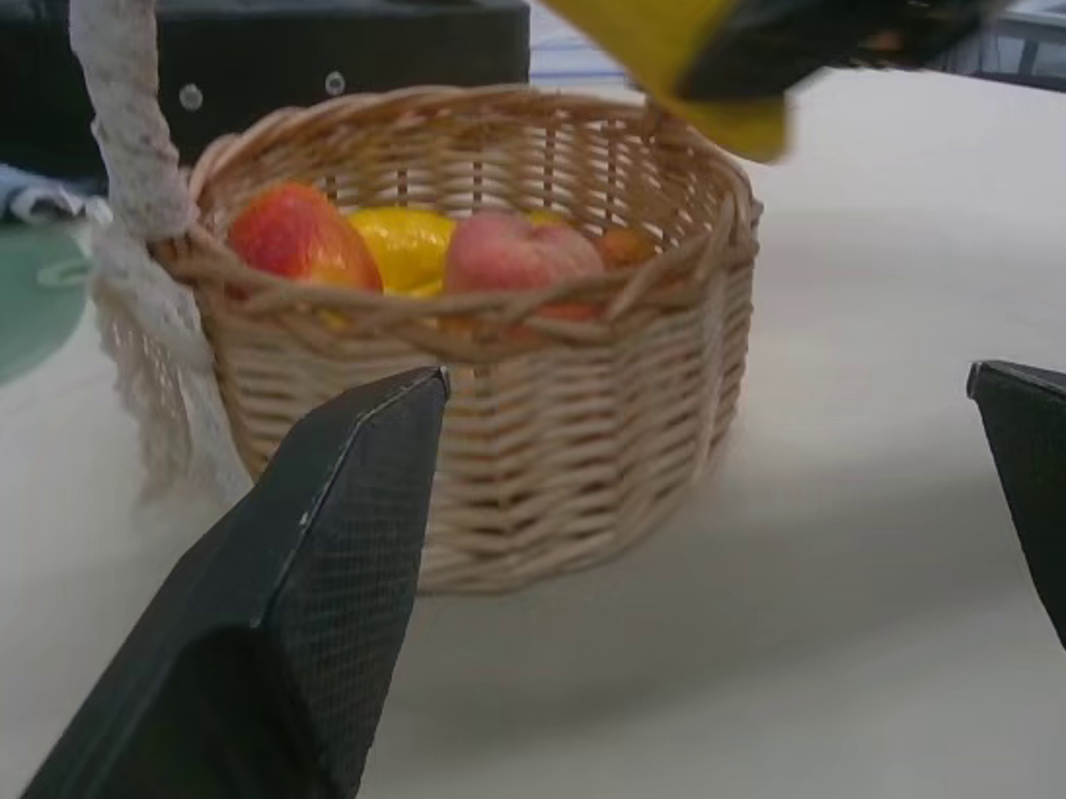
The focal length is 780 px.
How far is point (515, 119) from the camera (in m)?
0.345
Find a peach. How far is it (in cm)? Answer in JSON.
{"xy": [293, 234], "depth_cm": 23.9}
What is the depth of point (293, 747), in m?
0.060
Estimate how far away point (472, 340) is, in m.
0.187
